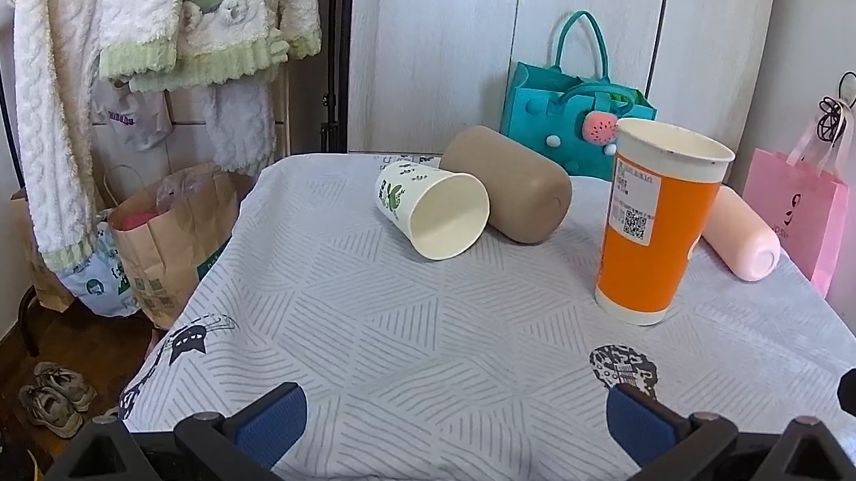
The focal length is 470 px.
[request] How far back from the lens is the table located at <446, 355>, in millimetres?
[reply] 271mm
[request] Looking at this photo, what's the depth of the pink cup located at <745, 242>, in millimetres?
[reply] 369mm
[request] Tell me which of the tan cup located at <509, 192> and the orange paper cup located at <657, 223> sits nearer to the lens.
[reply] the orange paper cup
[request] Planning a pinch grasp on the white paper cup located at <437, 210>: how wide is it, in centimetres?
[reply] 6.5cm
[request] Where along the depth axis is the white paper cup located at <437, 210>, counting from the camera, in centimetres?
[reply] 34.7cm
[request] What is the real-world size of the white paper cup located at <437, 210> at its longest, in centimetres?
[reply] 9.3cm
